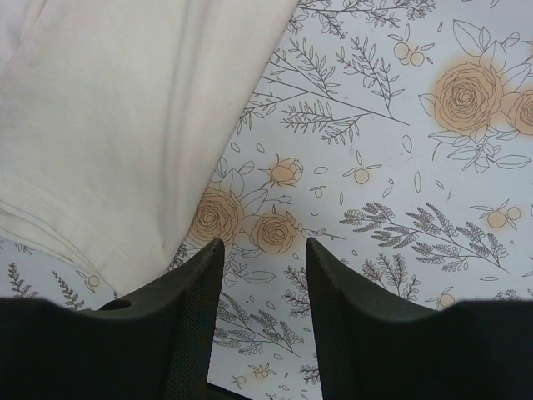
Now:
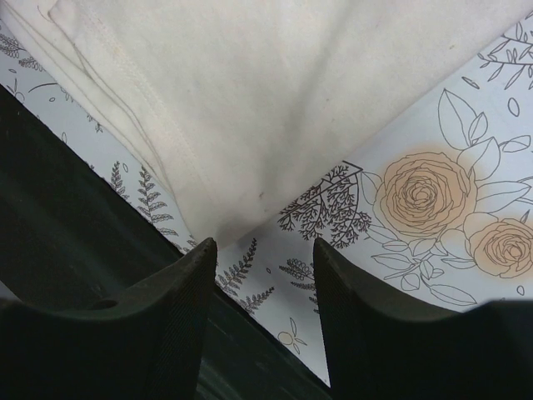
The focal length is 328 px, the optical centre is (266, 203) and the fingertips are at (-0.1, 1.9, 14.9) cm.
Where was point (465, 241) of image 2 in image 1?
[249, 237]
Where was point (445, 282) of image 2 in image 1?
[250, 270]
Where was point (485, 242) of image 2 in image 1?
[260, 233]
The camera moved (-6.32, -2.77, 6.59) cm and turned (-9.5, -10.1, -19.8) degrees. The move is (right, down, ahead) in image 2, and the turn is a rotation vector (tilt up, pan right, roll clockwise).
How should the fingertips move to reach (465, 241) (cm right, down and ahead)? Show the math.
Same point in image 1: (249, 237)
Lens distortion: small
Corrected for the turn = (249, 237) rotated by (9.5, 10.1, 19.8) degrees = (305, 186)
Disparity in x = 305 - 465 = -160 px
Pixels from centre = 305 - 266 = 39 px
Depth = (focal length * move right - pixels from centre * move ahead) / disparity = (328 * (-6.32) - 39 * 6.59) / (-160) = (-2072.96 - 257.01) / (-160) = -2329.97 / (-160) = 14.6 cm
Right of the camera = (x - centre x) * depth / focal length = (465 - 266) * 14.6 / 328 = 8.9 cm
Down from the camera = (y - centre y) * depth / focal length = (241 - 203) * 14.6 / 328 = 1.7 cm
Offset = (right, down, depth) - fingertips = (8.9, 1.7, 14.6) - (-0.1, 1.9, 14.9) = (9.0, -0.2, -0.3) cm
Is that point where the fingertips would close? no
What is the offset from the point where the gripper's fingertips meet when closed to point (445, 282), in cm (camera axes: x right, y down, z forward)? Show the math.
Same point in image 1: (250, 270)
Lens distortion: small
Corrected for the turn = (250, 270) rotated by (9.5, 10.1, 19.8) degrees = (295, 216)
Disparity in x = 295 - 445 = -150 px
Pixels from centre = 295 - 266 = 29 px
Depth = (focal length * move right - pixels from centre * move ahead) / disparity = (328 * (-6.32) - 29 * 6.59) / (-150) = (-2072.96 - 191.11) / (-150) = -2264.07 / (-150) = 15.1 cm
Right of the camera = (x - centre x) * depth / focal length = (445 - 266) * 15.1 / 328 = 8.2 cm
Down from the camera = (y - centre y) * depth / focal length = (282 - 203) * 15.1 / 328 = 3.6 cm
Offset = (right, down, depth) - fingertips = (8.2, 3.6, 15.1) - (-0.1, 1.9, 14.9) = (8.3, 1.7, 0.2) cm
Is that point where the fingertips would close? no
